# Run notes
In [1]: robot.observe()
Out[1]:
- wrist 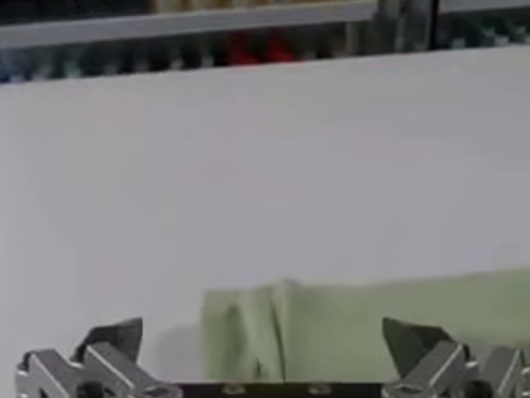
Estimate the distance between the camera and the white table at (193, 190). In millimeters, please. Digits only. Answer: 439
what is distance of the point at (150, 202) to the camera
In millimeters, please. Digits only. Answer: 426
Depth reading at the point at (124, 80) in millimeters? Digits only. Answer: 625
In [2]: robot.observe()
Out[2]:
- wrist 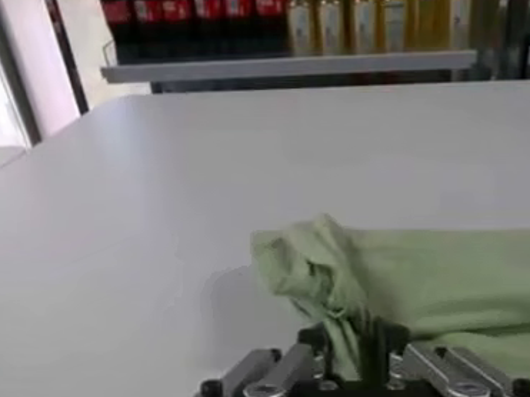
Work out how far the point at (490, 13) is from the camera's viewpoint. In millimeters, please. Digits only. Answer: 978
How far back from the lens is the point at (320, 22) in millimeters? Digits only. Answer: 1077
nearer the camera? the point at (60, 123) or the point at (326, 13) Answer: point at (326, 13)
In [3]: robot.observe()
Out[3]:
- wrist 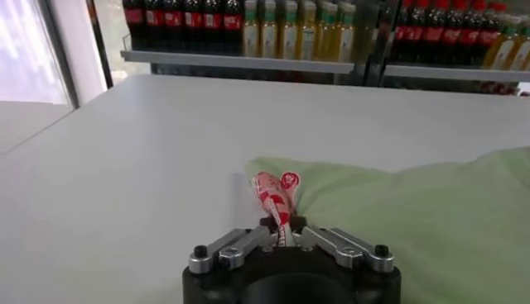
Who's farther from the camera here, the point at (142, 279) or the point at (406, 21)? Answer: point at (406, 21)
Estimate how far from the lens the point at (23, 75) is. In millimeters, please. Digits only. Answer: 1688
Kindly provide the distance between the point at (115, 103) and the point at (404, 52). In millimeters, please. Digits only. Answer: 1008
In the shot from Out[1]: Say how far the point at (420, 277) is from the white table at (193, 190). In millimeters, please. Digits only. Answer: 178
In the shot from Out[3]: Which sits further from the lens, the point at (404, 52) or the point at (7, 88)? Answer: point at (7, 88)
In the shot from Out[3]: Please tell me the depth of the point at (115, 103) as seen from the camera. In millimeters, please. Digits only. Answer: 406
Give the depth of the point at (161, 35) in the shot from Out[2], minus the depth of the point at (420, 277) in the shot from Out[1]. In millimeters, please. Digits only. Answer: 777
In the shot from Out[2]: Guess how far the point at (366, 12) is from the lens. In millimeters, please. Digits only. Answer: 1047
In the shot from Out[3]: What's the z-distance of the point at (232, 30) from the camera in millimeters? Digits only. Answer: 992
